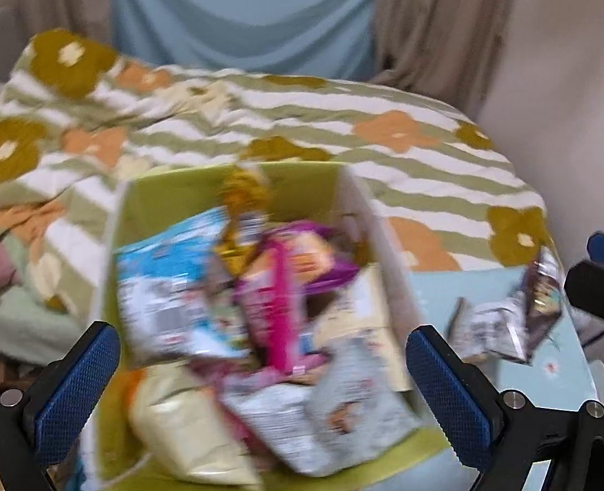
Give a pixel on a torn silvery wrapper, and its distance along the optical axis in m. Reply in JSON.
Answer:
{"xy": [485, 332], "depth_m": 0.337}

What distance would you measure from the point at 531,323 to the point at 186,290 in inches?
15.34

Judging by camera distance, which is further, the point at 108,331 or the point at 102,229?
the point at 102,229

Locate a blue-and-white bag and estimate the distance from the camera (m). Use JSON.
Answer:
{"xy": [161, 288], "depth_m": 0.224}

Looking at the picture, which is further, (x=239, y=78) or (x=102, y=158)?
(x=239, y=78)

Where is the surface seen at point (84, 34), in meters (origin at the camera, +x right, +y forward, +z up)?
(-0.832, 0.944, 0.829)

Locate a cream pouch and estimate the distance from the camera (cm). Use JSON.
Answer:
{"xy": [189, 427], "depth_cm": 19.4}

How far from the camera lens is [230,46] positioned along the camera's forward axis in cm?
131.9

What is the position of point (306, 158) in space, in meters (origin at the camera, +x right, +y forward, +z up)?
(0.015, 0.880, 0.228)

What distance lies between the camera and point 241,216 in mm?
320

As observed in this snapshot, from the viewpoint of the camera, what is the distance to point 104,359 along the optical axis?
0.090 meters

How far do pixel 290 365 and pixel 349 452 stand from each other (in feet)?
0.287

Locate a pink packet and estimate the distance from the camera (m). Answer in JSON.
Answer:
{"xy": [275, 310], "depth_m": 0.260}

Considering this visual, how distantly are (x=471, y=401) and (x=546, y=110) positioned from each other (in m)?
1.397

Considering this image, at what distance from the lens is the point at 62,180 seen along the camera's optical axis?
61.9cm

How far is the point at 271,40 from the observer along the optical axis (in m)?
1.326

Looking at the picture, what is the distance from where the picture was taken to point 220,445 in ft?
0.663

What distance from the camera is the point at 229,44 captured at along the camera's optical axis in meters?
1.307

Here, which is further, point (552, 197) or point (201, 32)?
point (201, 32)

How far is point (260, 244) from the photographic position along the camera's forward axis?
0.338m

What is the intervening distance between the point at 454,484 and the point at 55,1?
1.721 meters
